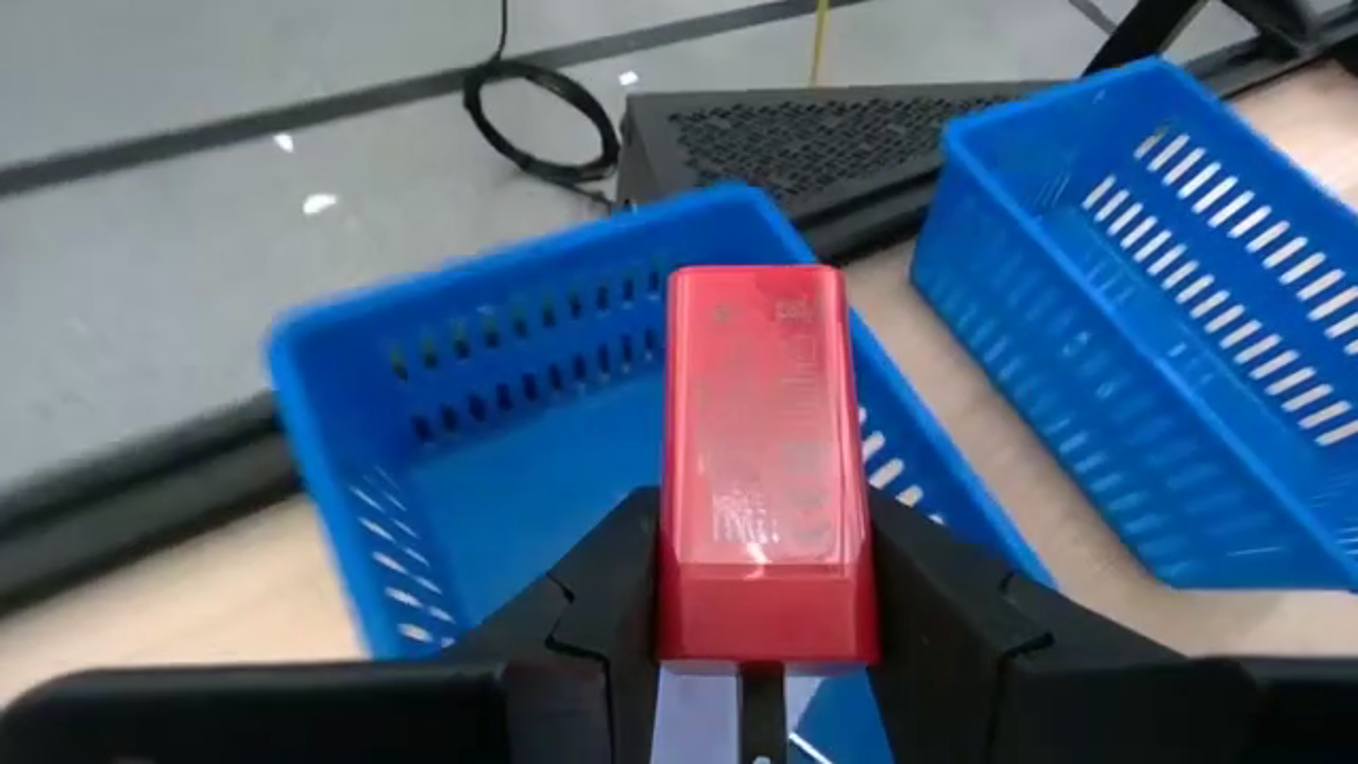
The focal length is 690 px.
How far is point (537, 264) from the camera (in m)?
0.147
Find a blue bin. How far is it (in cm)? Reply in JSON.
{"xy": [1134, 268], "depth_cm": 25.5}
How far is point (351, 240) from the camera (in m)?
1.211
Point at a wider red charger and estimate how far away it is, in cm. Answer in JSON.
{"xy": [767, 552], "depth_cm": 8.0}
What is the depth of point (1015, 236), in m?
0.182
